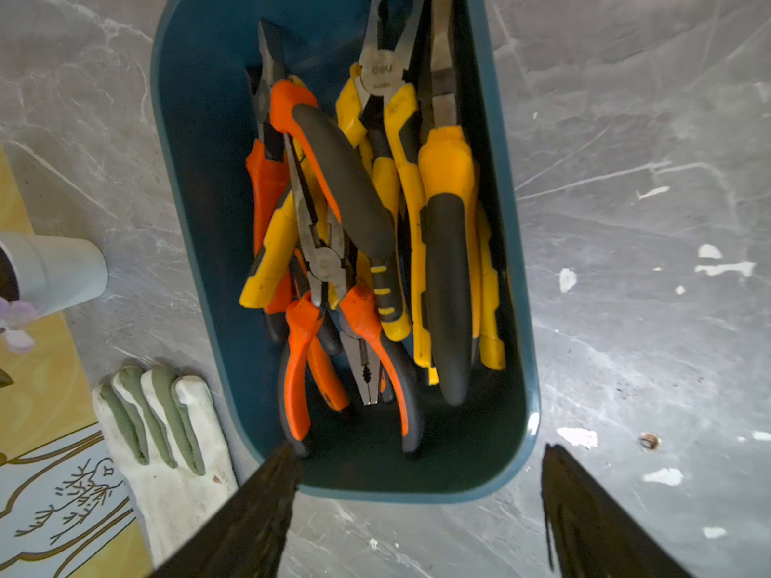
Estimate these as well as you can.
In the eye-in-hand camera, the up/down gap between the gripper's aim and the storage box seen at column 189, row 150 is 0.068 m up.
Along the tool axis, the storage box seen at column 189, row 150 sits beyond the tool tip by 0.119 m.
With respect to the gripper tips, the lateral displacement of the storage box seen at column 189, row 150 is 0.119 m left.
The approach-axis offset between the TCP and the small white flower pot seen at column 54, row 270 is 0.164 m.
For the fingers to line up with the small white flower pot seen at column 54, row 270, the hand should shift 0.279 m left.
